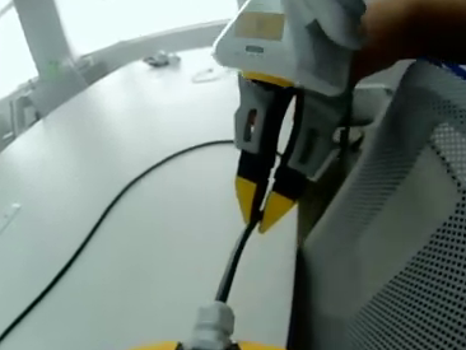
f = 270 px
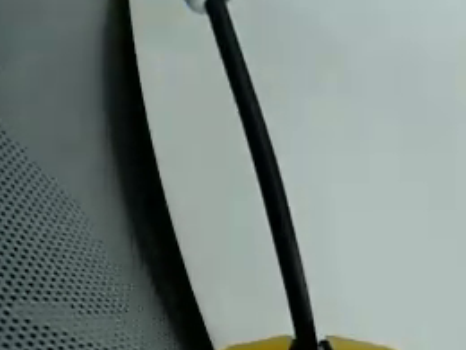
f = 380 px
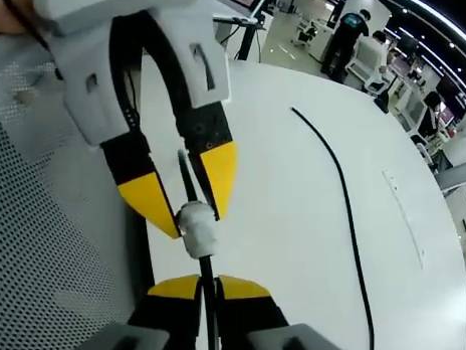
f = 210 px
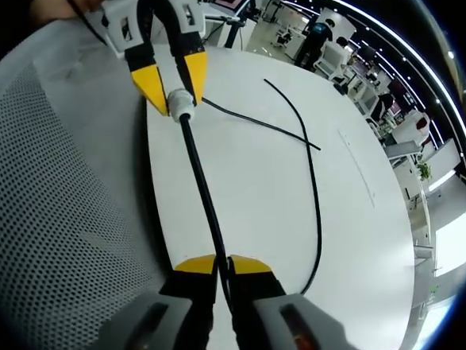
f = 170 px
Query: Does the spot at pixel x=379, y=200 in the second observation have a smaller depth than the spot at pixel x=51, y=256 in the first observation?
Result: Yes
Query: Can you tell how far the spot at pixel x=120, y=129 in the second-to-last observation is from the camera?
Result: 3.3 inches
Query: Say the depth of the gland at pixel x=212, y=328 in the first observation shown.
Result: 4.2 inches
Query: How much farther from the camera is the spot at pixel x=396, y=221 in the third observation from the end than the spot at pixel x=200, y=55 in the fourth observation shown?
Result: 3.7 inches
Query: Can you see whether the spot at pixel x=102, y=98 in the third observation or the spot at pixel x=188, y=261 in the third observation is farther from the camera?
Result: The spot at pixel x=188, y=261 in the third observation
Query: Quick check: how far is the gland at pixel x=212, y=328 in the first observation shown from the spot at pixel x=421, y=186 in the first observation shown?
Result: 6.3 inches
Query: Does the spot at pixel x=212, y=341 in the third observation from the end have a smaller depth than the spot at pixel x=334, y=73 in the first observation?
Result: No
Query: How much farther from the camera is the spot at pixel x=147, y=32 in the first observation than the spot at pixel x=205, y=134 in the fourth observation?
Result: 70.7 inches
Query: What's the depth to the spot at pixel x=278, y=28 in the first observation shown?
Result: 4.4 inches
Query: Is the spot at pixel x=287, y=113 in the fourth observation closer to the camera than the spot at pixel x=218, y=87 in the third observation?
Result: No
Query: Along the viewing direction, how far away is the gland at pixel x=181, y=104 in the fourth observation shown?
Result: 4.5 inches
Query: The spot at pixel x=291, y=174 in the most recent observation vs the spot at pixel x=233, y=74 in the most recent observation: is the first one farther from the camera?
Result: No
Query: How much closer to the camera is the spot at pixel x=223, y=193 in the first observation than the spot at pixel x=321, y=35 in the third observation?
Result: 106.6 inches
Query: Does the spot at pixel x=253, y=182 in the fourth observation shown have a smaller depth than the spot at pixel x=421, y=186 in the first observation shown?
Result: No
